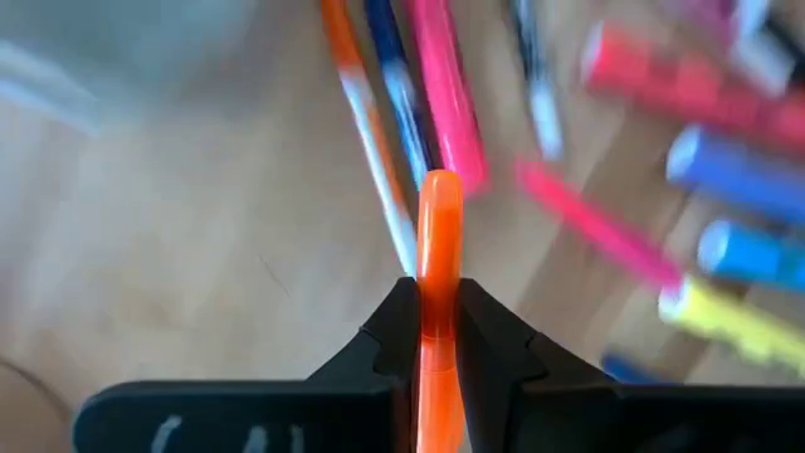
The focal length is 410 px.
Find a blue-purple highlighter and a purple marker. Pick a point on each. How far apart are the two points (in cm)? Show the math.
Blue-purple highlighter: at (745, 256), depth ≈ 16.5 cm
Purple marker: at (713, 165), depth ≈ 16.1 cm
Offset across the image ≈ 4.0 cm
Depth offset = 16.5 − 16.1 = 0.4 cm
Straight-line distance = √(offset across the image² + depth offset²) = √(4.0² + 0.4²) = 4.0 cm
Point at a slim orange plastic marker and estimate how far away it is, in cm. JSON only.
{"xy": [440, 408], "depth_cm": 9.7}
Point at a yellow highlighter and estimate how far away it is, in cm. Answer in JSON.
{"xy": [702, 310], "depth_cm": 16.9}
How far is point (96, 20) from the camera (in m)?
0.179
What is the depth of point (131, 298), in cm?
20.2
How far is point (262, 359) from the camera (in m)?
0.202
